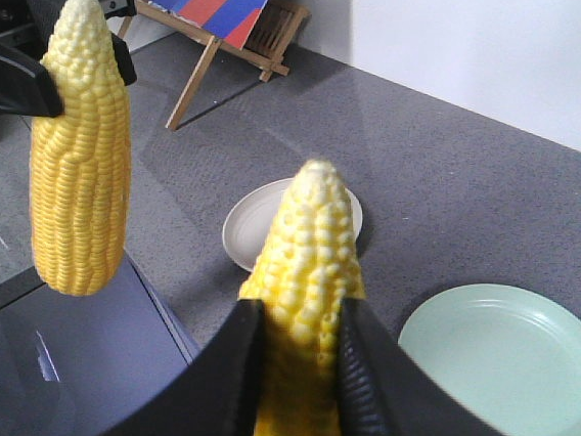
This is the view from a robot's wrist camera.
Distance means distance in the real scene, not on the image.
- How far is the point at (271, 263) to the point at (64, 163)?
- The actual distance between the point at (271, 263) and the point at (64, 163) is close to 16.3 cm.
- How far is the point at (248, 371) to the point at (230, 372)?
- The actual distance between the point at (248, 371) and the point at (230, 372) is close to 0.6 cm.
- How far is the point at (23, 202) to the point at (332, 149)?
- The actual distance between the point at (23, 202) and the point at (332, 149) is close to 56.3 cm.
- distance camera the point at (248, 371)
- Looking through the camera, the point at (248, 371) is about 8.5 cm away.
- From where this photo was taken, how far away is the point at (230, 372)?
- The point at (230, 372) appears at a camera distance of 8.0 cm.
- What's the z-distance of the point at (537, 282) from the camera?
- The point at (537, 282) sits 57.4 cm from the camera.
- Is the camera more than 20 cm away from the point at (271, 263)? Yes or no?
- no
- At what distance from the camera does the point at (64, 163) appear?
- The point at (64, 163) appears at a camera distance of 23.5 cm.
